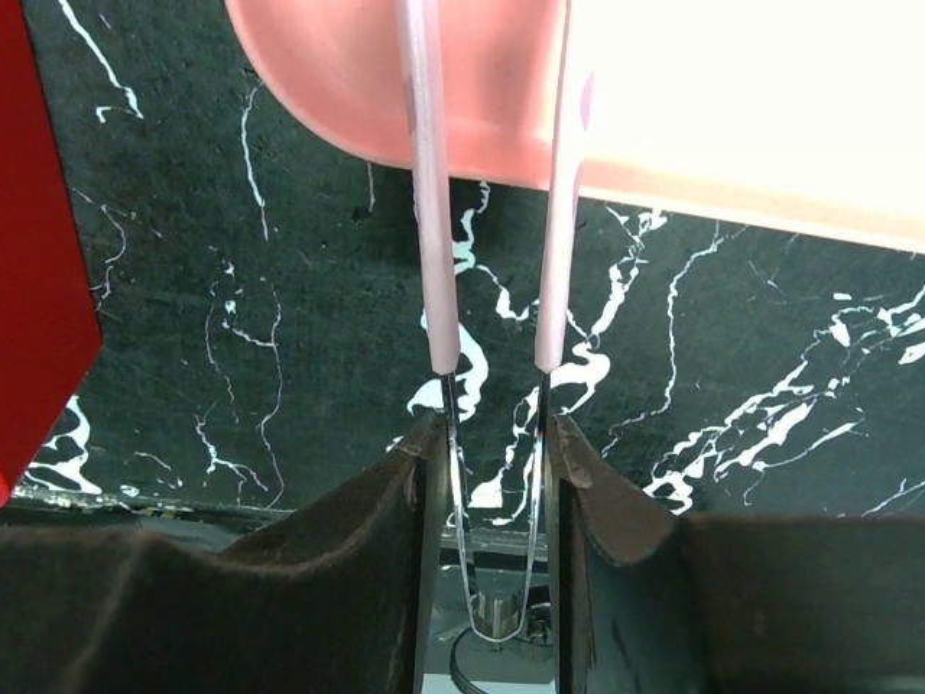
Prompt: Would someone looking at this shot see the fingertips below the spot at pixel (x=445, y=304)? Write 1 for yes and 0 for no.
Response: 1.

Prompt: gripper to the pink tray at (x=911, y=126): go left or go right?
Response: Right.

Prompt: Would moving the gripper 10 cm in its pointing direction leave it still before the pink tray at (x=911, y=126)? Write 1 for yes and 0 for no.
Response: 0

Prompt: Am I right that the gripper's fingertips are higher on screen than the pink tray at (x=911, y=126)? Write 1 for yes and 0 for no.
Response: 0.

